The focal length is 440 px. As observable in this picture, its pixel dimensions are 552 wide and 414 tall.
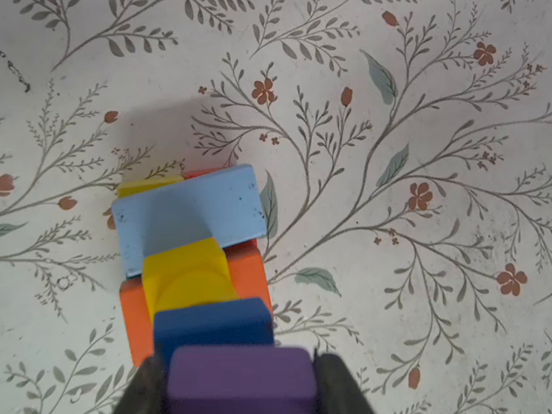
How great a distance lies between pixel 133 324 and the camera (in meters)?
0.18

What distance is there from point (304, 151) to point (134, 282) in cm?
10.8

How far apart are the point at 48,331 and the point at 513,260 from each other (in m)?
0.26

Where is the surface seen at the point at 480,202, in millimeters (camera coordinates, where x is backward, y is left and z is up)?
(-272, -119, 5)

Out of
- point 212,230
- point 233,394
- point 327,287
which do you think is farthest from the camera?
point 327,287

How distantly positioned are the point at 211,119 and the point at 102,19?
0.07 meters

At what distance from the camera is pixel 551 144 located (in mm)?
282

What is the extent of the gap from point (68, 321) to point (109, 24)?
138 millimetres

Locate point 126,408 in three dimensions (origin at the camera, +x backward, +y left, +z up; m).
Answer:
(-0.082, 0.026, -0.032)

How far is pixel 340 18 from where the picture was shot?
0.780 ft

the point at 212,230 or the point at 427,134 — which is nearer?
the point at 212,230

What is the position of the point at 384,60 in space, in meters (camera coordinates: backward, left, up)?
(-0.248, -0.061, 0.079)

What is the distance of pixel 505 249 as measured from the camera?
28.0 cm

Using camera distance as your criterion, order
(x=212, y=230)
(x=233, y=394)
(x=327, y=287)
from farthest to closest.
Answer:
(x=327, y=287) > (x=212, y=230) > (x=233, y=394)

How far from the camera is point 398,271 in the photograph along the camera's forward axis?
0.863 ft

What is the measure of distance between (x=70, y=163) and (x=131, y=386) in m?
0.15

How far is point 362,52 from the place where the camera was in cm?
24.3

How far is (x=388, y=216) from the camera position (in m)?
0.26

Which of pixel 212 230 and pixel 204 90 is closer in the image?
pixel 212 230

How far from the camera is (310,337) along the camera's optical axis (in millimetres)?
253

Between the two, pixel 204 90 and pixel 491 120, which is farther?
pixel 491 120

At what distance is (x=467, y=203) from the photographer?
0.27 metres

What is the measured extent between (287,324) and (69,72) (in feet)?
0.54
